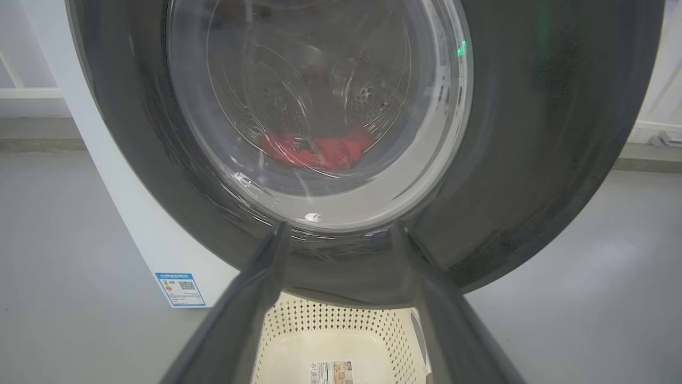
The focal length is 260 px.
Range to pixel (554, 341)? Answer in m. about 0.562 m
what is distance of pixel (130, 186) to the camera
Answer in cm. about 36.6 cm
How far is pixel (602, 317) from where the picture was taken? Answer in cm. about 61.5 cm
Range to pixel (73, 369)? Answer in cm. about 46.2 cm
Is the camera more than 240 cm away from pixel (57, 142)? no
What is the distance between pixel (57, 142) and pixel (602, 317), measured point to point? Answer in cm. about 190.7 cm
